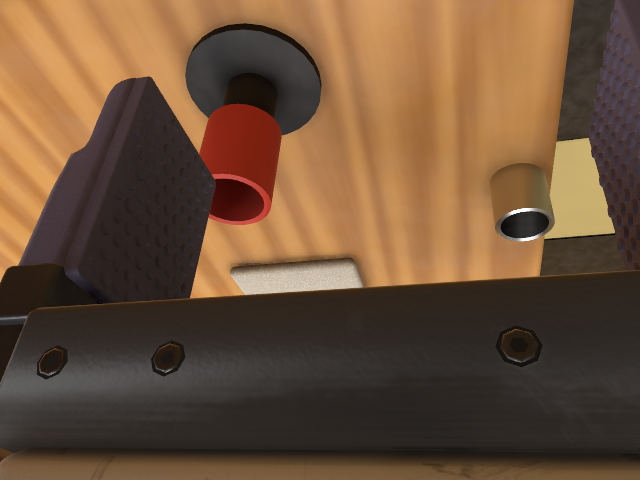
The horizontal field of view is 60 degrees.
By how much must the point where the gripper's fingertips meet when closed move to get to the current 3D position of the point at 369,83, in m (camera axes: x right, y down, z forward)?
(0.029, -0.102, 0.340)

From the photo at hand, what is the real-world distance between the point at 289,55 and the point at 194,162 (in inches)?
12.72

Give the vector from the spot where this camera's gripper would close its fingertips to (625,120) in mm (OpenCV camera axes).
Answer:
(42, 9, -28)

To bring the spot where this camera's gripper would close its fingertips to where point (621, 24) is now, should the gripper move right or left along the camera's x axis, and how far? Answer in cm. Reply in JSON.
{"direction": "right", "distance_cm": 4.2}

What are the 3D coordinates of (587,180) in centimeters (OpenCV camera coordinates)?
(81.6, -18.1, 167.8)

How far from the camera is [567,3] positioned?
396 millimetres

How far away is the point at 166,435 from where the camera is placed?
0.07 meters

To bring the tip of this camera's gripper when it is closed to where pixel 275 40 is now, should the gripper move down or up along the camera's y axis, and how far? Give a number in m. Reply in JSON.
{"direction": "up", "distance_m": 0.125}

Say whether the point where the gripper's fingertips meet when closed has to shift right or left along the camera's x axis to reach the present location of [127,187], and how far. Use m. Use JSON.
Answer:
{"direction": "left", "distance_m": 0.051}

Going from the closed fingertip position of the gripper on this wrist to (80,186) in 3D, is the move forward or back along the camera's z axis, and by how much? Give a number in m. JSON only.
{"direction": "back", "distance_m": 0.021}

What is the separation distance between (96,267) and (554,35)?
41.8cm

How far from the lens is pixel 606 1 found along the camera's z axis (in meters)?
1.20

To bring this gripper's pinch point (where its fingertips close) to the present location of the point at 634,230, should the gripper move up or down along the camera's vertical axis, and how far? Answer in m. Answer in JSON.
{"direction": "down", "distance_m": 0.029}

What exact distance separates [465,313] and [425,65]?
0.42m

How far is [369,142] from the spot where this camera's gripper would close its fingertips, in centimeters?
40.4

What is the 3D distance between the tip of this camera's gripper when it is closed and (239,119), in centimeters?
29.6

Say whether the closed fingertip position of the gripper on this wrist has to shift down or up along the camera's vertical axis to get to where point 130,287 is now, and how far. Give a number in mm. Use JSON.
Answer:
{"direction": "down", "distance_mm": 40}

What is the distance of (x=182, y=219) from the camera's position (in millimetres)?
132

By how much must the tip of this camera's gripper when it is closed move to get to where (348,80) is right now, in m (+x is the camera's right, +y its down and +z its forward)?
(0.011, -0.104, 0.339)

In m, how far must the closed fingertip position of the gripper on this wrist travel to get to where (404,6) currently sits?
0.32
